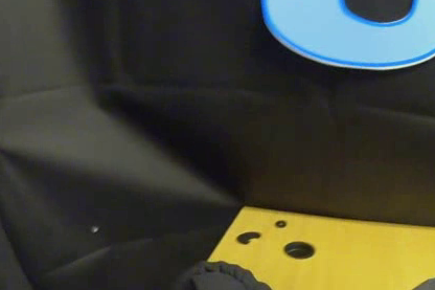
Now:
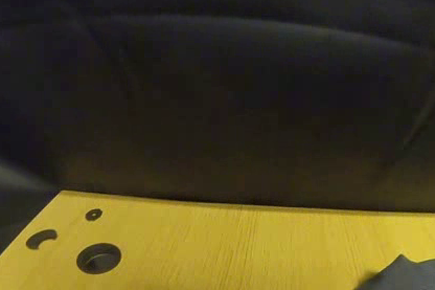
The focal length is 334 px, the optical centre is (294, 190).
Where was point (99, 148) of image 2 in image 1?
[302, 179]
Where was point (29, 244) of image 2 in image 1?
[240, 240]
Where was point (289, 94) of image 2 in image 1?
[432, 157]
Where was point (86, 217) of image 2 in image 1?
[275, 225]
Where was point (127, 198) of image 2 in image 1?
[299, 214]
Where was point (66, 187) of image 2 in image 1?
[248, 204]
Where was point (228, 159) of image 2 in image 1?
[387, 192]
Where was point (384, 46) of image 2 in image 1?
out of view
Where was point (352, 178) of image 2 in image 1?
out of view
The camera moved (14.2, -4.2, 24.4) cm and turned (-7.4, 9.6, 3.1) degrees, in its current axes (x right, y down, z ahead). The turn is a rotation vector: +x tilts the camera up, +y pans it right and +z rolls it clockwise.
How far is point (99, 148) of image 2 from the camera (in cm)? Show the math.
Match in image 1: (302, 179)
Lens distortion: too large to triangulate
Depth by eye ~ 34.8 cm
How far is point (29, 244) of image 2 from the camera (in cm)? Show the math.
Match in image 1: (240, 240)
Lens distortion: too large to triangulate
Depth by eye ~ 32.2 cm
